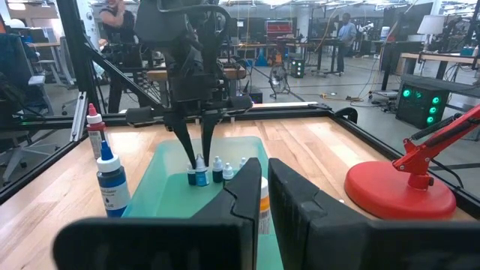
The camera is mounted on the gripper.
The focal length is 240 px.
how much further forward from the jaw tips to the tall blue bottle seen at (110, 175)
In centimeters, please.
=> 15.0 centimeters
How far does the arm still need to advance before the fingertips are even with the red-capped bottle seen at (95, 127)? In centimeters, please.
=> 26.1 centimeters
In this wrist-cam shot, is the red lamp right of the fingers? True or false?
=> true
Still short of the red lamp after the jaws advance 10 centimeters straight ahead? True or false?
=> true
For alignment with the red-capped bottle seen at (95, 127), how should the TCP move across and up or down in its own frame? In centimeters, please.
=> 23.7 centimeters left / 6.4 centimeters down
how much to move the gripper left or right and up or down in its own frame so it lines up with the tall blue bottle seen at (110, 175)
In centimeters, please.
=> 16.1 centimeters left / 8.6 centimeters down
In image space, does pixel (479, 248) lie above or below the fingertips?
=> below
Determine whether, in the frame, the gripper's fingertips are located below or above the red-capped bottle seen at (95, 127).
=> below
